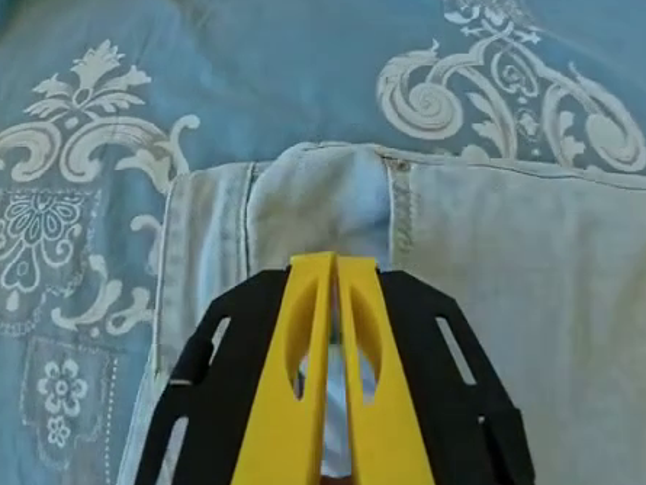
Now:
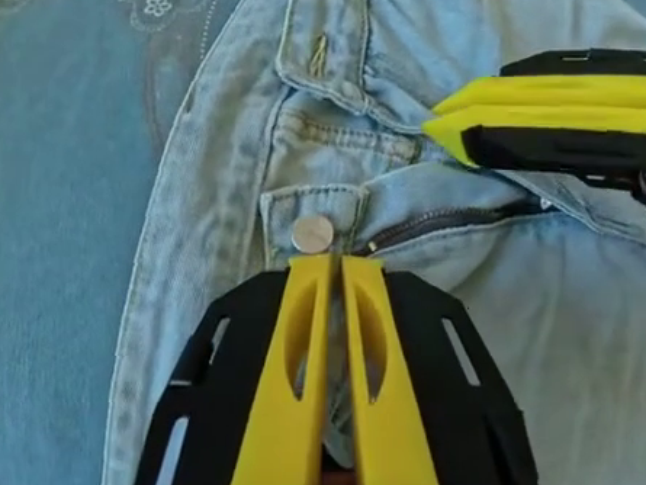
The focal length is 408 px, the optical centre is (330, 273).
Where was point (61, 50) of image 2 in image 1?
out of view
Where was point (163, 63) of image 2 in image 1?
out of view
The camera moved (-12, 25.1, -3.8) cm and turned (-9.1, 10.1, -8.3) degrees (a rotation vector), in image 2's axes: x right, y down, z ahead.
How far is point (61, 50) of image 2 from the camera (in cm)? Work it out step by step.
Match in image 1: out of view, so can't triangulate
Depth ~ 23.2 cm
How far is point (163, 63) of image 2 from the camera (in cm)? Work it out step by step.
Match in image 1: out of view, so can't triangulate
Depth ~ 24.9 cm
